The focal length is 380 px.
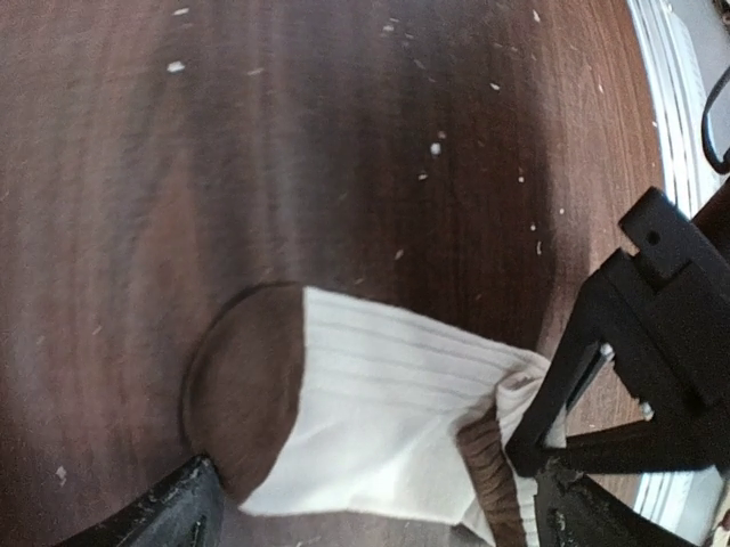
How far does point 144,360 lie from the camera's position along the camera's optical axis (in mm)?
94

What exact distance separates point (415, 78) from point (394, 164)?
3.6 centimetres

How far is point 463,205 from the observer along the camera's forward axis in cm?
13.4

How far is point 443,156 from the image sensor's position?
0.130 metres

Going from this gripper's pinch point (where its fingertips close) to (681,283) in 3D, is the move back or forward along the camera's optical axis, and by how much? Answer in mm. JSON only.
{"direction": "back", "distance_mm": 25}

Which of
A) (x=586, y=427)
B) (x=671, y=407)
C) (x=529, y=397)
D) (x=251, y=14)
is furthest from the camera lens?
(x=586, y=427)

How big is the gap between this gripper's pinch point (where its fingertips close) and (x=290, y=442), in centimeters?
3.3

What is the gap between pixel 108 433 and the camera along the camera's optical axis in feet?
0.294

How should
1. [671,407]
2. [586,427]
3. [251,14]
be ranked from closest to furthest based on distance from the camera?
[671,407] → [251,14] → [586,427]

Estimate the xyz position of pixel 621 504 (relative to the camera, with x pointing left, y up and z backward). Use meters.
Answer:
(-0.054, -0.048, -0.062)

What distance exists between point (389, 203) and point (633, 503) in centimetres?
28.3

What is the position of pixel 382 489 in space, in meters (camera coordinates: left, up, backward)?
(-0.003, -0.073, -0.124)

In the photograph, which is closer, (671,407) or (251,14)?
(671,407)

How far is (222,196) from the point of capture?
10.2cm

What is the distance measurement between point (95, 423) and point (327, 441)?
0.242 ft

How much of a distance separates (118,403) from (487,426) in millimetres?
126

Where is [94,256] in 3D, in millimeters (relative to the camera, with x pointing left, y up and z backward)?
(78, 8, -88)

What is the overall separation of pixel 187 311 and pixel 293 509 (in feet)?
0.243

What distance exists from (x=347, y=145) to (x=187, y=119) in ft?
0.165

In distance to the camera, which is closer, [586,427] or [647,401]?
[647,401]

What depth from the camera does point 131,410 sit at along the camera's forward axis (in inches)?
3.65

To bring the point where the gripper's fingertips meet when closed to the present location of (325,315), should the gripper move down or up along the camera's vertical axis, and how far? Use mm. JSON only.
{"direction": "up", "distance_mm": 44}

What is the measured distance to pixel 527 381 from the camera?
0.139m

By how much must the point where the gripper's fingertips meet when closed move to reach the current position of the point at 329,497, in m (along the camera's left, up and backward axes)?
(0.017, -0.019, -0.023)

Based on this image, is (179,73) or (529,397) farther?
(529,397)

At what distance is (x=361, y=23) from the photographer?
11.6cm

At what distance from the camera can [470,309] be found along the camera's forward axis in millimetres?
137
